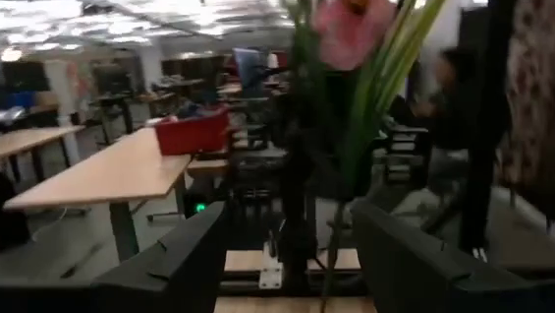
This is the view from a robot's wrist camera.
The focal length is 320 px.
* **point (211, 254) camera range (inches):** 3
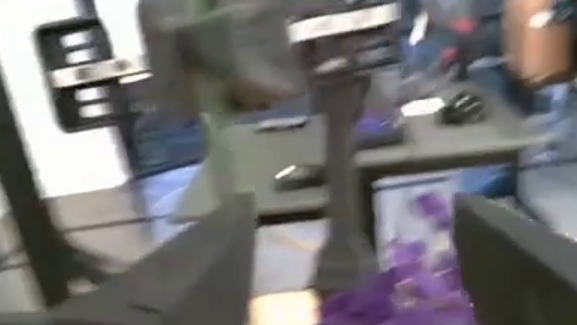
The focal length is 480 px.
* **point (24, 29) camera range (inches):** 120
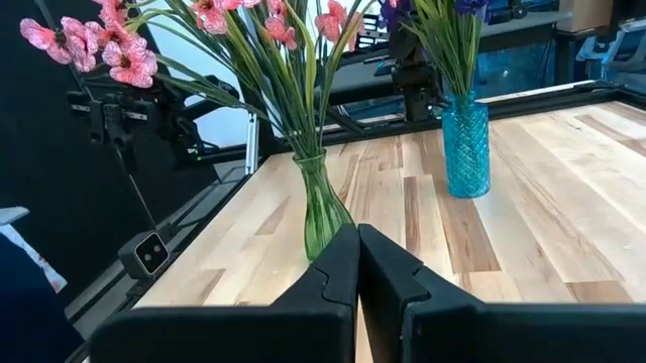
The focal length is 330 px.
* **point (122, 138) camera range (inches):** 28
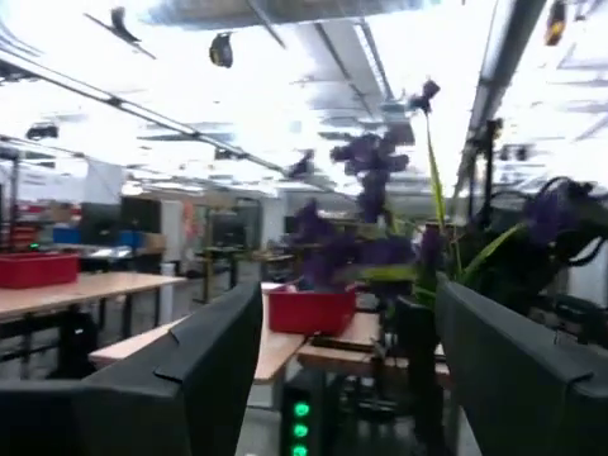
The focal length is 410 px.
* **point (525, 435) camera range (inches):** 3
